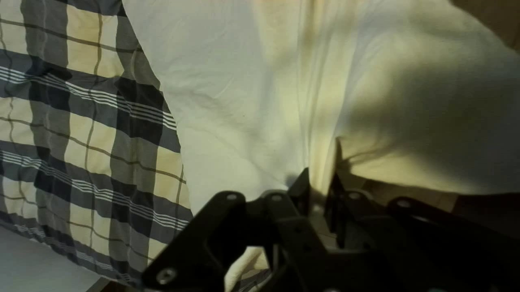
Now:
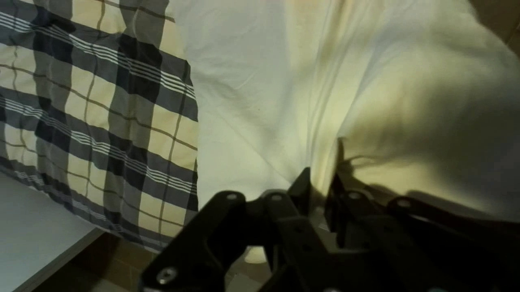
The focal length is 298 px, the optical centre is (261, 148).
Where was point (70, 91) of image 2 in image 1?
[69, 138]
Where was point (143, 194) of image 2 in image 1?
[150, 240]
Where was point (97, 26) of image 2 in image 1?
[94, 72]
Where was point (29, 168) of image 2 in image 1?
[29, 221]
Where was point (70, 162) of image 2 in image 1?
[72, 212]
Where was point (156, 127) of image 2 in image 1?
[161, 169]
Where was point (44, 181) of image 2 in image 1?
[45, 233]
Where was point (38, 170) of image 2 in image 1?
[39, 223]
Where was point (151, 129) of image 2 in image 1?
[156, 172]
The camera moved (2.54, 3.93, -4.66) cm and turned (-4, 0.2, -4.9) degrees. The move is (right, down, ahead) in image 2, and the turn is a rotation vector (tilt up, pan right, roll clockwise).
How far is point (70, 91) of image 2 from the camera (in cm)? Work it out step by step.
In image 1: (69, 138)
Lens distortion: small
Corrected for the turn = (69, 138) rotated by (4, -0.2, 4.9) degrees = (69, 100)
Parallax in y = 100 - 91 = 9 px, too small to triangulate
Depth ≈ 92.3 cm
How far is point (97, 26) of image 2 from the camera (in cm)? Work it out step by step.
In image 1: (94, 72)
Lens distortion: small
Corrected for the turn = (94, 72) rotated by (4, -0.2, 4.9) degrees = (97, 35)
Parallax in y = 35 - 26 = 9 px, too small to triangulate
Depth ≈ 80.7 cm
